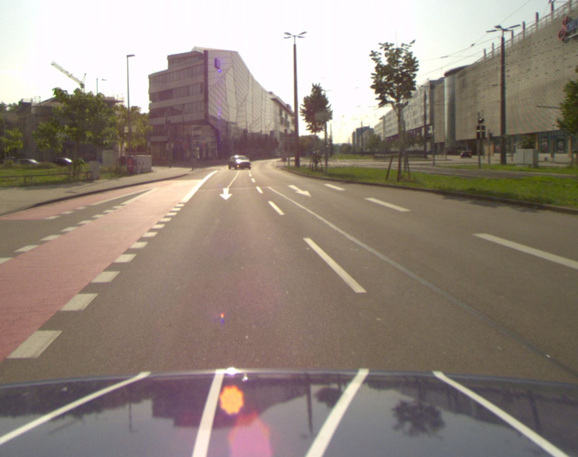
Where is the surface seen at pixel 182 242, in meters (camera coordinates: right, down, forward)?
(-2.13, 0.28, 8.19)

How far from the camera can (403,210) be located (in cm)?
1197

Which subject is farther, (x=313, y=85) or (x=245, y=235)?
(x=313, y=85)

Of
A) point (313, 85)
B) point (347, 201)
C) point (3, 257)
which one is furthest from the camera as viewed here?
point (313, 85)

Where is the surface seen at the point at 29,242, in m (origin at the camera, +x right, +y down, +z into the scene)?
(-5.47, 0.34, 8.30)

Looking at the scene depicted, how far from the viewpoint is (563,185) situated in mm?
19337

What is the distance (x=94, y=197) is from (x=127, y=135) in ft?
55.3

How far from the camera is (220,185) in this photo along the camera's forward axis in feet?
69.2

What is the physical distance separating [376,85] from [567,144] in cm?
6645

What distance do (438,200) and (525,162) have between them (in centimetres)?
2519

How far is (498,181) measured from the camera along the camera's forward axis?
22.5 m

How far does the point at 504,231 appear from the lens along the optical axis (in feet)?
29.4

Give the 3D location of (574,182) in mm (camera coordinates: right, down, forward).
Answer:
(12354, -2250, 21103)

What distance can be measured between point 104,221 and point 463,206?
9.59 m

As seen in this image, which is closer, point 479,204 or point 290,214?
point 290,214

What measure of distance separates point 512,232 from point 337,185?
11024 millimetres

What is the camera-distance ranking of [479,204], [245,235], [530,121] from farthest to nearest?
1. [530,121]
2. [479,204]
3. [245,235]

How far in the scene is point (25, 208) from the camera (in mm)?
12958

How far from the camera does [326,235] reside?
885cm

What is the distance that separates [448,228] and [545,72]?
9073 centimetres

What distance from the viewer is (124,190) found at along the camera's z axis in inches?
795

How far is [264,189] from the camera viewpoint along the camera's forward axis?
19.2 metres
